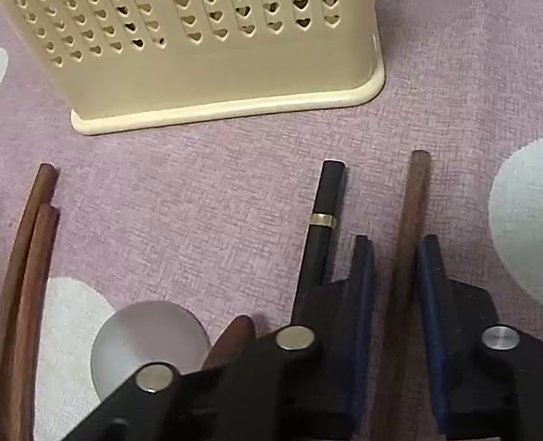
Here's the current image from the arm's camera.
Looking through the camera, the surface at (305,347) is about 7.7 centimeters away.
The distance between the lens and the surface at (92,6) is 12.8 centimeters.
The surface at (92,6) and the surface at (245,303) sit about 10.2 centimeters from each other.
